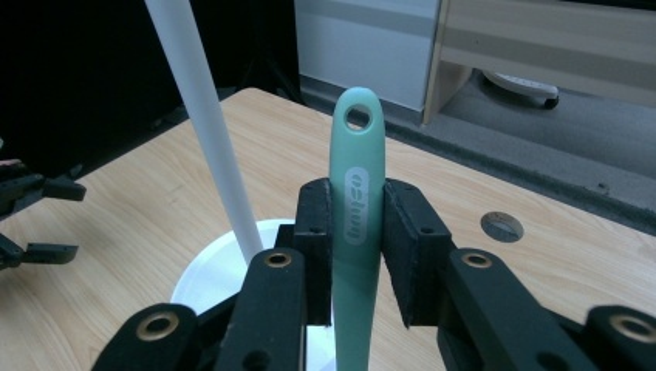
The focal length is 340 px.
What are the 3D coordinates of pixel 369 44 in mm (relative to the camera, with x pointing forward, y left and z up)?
(1566, -194, 659)

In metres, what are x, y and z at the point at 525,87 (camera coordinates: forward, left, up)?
(1.711, -1.013, 0.502)

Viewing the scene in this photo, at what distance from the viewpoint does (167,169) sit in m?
0.526

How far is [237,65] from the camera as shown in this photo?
1832 millimetres

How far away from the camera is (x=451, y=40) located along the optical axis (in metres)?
1.380

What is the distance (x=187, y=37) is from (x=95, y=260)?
36.2 cm

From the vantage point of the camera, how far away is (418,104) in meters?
1.593

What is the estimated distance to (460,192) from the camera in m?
0.461

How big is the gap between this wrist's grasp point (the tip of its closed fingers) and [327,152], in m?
0.432

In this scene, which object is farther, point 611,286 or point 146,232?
point 146,232

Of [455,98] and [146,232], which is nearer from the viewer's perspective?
[146,232]

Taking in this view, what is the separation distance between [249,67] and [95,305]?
1431 millimetres

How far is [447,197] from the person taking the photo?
456 millimetres

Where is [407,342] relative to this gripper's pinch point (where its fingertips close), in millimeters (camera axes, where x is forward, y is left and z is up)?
(206, -67, -143)

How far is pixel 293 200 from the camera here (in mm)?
465

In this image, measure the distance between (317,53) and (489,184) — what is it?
1511mm

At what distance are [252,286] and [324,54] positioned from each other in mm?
1835

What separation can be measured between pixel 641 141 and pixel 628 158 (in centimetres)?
17.5

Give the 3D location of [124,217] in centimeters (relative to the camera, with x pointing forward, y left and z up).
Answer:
(45.4, 27.6, -4.4)

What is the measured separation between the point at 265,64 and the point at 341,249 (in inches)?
64.10

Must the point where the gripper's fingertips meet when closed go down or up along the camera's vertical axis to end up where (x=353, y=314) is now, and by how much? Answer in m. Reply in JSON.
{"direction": "down", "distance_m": 0.041}

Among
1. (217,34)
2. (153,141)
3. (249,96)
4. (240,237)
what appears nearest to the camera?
(240,237)

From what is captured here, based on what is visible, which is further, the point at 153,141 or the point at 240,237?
the point at 153,141

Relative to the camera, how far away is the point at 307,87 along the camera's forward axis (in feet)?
6.376

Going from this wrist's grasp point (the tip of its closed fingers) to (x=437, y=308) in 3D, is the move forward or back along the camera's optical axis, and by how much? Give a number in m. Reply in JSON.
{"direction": "back", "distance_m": 0.034}

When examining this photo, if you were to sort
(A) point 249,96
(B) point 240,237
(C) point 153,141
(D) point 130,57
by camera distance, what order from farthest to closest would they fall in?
(D) point 130,57
(A) point 249,96
(C) point 153,141
(B) point 240,237

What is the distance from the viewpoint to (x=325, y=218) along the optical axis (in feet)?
0.268
